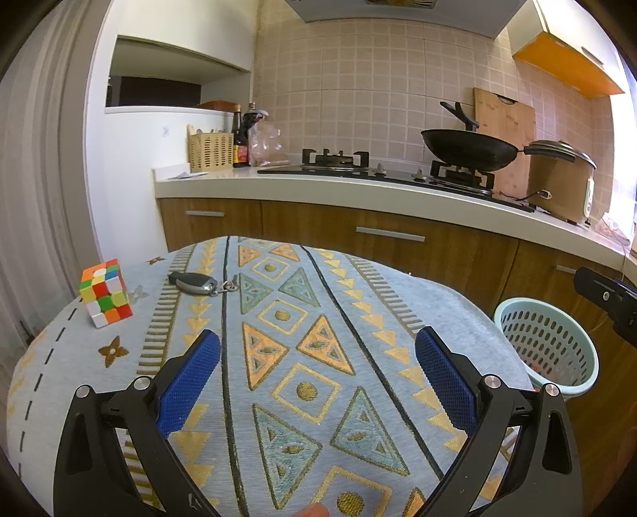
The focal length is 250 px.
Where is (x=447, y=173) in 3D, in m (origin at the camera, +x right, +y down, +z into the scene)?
(0.399, -0.279, 0.646)

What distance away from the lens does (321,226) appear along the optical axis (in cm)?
52.2

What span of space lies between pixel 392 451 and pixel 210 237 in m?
0.65

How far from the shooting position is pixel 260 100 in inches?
37.65

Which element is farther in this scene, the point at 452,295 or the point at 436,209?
the point at 436,209

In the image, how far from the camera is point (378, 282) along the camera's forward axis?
1.096ft

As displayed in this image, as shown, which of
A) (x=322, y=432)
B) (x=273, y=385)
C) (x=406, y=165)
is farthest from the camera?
(x=406, y=165)

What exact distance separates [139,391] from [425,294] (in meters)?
0.33

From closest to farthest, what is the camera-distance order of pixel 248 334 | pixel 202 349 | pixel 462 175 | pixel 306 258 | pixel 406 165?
pixel 202 349 < pixel 248 334 < pixel 306 258 < pixel 462 175 < pixel 406 165

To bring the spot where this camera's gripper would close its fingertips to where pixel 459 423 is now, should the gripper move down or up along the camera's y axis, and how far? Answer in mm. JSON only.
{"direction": "down", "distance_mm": 18}

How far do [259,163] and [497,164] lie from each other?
2.735 ft

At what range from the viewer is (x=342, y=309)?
27.5 centimetres

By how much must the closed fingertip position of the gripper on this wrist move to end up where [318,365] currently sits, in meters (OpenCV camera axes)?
(0.000, 0.055, 0.073)

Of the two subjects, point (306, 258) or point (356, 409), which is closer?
point (356, 409)

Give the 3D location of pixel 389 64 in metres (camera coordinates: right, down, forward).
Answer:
(0.296, -0.831, 0.734)

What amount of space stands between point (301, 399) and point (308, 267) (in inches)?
8.12

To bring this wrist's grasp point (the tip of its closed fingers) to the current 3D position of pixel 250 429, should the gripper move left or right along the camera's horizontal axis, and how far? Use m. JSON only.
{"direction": "left", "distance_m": 0.049}

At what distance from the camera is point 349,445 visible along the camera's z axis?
136 mm

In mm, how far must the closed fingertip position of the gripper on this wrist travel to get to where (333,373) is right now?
90

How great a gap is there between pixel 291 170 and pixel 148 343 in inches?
20.37

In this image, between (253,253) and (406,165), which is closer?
(253,253)

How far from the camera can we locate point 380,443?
13.6 centimetres

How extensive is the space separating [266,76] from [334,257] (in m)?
1.05

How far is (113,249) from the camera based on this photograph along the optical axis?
0.50m

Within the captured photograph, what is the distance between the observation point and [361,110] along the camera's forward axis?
34.05 inches

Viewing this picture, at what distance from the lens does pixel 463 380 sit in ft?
0.21

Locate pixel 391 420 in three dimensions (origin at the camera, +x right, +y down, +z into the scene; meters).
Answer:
(0.055, 0.119, 0.153)
